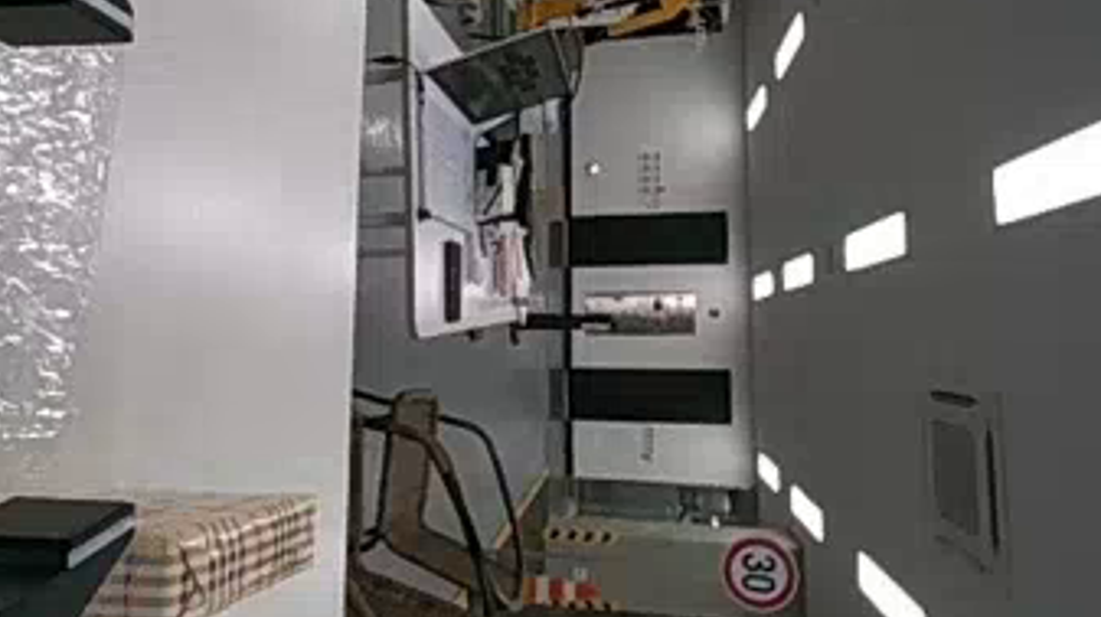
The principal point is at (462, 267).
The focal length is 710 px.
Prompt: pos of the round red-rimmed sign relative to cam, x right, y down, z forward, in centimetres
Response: (184.0, 189.1, 436.1)

